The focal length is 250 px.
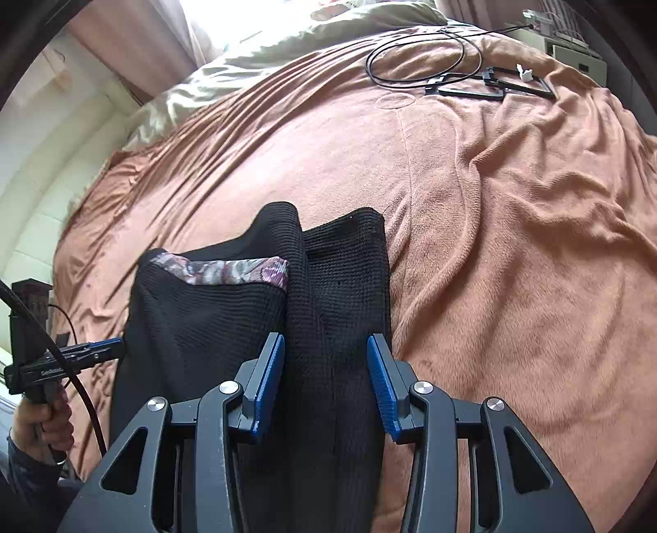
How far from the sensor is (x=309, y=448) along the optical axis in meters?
0.110

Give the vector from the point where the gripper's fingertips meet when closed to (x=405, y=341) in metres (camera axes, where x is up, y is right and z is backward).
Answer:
(0.001, 0.042, -0.008)

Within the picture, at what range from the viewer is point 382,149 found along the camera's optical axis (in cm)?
25.6

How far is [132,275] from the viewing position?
352mm

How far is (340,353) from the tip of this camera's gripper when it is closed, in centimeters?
0.8

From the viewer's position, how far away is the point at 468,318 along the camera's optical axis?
0.131m

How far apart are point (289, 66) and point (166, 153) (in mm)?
419

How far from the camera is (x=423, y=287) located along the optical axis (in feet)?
0.496

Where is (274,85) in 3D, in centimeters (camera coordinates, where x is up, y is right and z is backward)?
(43.8, -11.9, -46.9)

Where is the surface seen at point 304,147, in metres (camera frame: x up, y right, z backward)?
(0.175, -0.030, -0.321)

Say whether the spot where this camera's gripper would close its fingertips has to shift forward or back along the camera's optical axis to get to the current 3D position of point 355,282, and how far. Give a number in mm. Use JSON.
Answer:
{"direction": "forward", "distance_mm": 26}

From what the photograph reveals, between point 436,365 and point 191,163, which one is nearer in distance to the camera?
point 436,365

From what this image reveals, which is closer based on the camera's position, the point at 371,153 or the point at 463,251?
the point at 463,251

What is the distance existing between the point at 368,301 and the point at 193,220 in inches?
12.22

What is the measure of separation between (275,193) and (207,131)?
17.21 inches

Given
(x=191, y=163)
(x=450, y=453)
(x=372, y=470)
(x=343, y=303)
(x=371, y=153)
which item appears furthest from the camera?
(x=191, y=163)

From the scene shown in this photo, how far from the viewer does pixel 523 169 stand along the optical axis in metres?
0.165

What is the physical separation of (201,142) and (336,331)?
616 millimetres

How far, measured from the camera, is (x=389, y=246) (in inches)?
6.96

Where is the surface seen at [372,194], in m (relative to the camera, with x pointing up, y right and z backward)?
(0.072, 0.039, -0.218)

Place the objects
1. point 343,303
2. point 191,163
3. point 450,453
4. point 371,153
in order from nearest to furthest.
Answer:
point 450,453 → point 343,303 → point 371,153 → point 191,163

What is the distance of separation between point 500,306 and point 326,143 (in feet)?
0.919

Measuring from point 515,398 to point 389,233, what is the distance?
137 mm

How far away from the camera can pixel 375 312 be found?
0.142 m

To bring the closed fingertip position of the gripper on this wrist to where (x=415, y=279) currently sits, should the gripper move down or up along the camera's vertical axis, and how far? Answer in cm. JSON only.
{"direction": "up", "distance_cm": 3.6}

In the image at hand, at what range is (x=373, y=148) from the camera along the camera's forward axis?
0.859ft

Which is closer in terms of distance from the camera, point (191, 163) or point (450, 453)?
point (450, 453)
